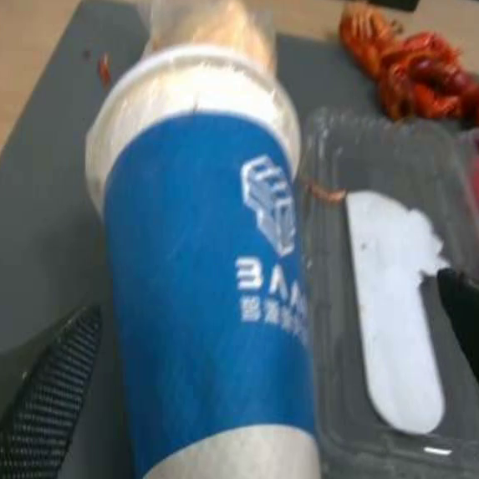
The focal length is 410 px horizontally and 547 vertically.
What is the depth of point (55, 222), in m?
0.220
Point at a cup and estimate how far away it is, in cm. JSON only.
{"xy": [208, 308], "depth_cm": 11.8}
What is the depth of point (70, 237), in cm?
21.5
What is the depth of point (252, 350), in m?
0.114
